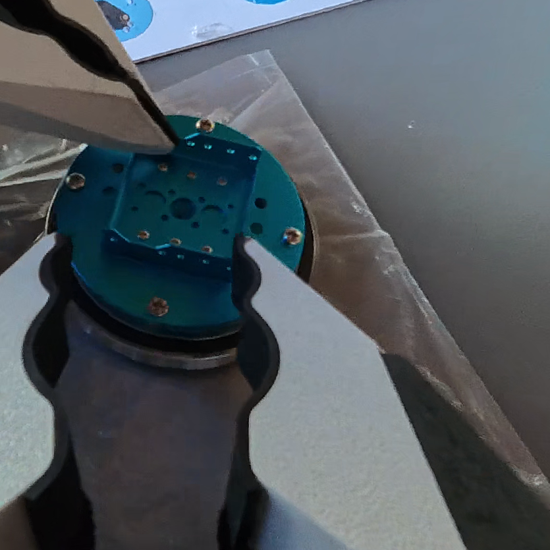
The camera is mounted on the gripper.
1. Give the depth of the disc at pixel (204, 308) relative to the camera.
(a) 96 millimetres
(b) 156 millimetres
(b) 156 millimetres
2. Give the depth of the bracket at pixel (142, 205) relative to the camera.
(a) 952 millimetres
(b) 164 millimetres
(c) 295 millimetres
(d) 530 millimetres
(b) 164 millimetres
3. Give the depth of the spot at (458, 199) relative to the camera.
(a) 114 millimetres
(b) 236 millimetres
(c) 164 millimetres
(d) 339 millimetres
(b) 236 millimetres
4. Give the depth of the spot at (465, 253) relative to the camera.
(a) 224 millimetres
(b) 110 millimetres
(a) 224 millimetres
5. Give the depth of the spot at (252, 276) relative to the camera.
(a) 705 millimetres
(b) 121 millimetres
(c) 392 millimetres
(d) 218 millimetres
(b) 121 millimetres
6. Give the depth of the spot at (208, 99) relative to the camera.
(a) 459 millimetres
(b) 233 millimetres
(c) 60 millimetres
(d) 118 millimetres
(b) 233 millimetres
